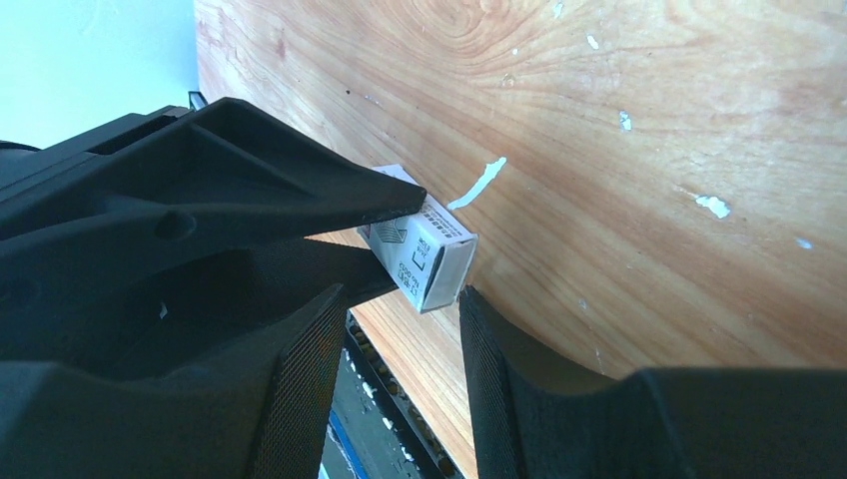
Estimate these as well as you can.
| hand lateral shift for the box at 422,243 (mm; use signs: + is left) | -7 |
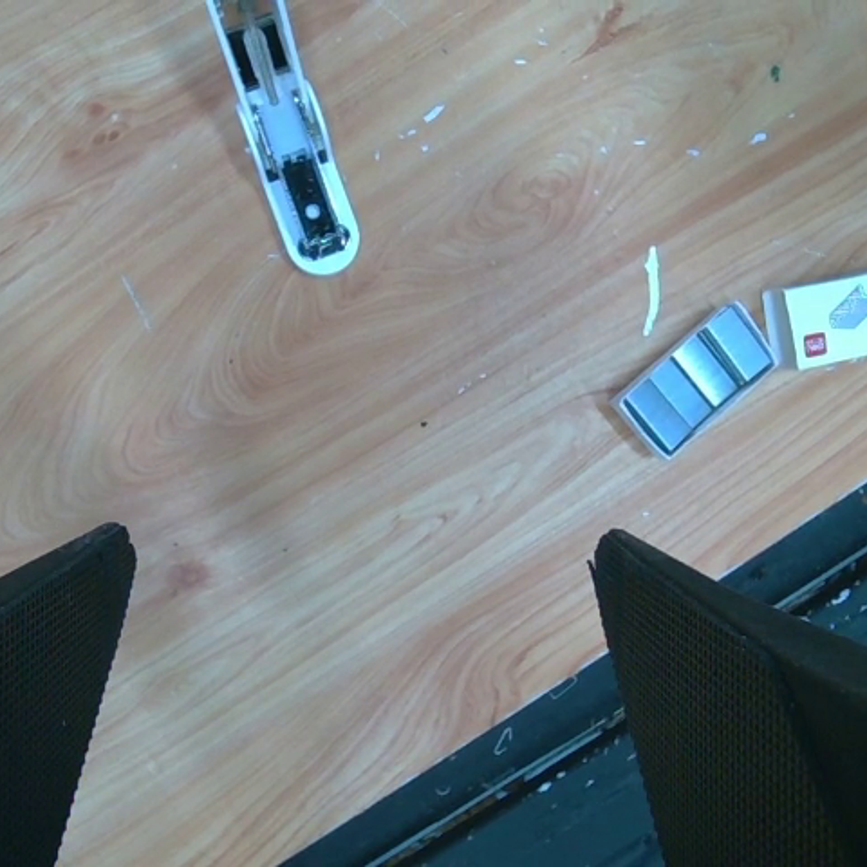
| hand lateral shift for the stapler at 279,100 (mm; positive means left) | +31 |
